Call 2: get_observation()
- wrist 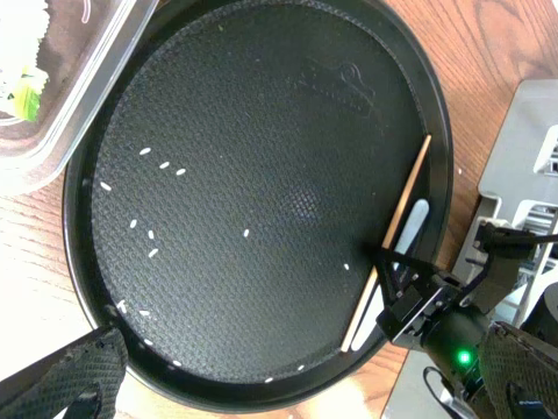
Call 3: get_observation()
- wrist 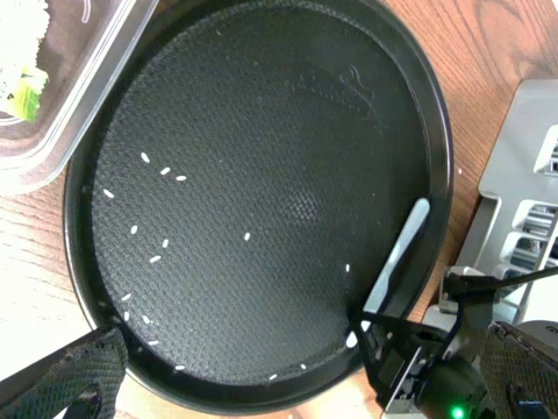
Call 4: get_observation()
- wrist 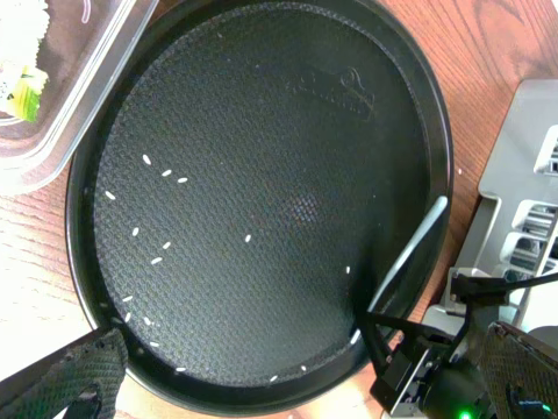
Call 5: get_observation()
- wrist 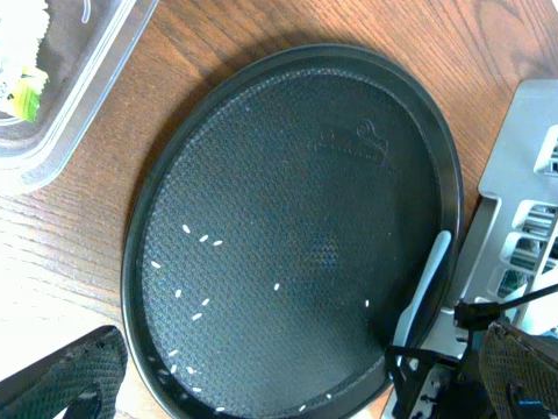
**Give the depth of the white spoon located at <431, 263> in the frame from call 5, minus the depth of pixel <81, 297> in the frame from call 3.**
17.9 cm

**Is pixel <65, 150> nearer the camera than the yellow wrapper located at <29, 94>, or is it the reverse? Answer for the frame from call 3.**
pixel <65, 150>

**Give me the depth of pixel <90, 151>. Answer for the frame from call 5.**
approximately 24.3 cm

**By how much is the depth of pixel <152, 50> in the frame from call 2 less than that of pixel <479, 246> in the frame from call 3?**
19.4 cm

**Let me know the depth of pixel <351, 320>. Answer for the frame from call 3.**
approximately 37.7 cm

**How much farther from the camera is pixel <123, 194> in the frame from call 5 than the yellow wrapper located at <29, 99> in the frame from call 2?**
6.5 cm

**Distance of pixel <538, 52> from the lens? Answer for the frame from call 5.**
approximately 47.9 cm

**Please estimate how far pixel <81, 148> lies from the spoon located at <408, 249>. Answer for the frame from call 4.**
approximately 30.7 cm

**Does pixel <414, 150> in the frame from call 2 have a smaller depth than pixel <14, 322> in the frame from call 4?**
nope

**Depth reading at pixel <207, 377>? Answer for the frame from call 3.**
approximately 31.2 cm

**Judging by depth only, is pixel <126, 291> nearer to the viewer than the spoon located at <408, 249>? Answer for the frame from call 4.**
yep

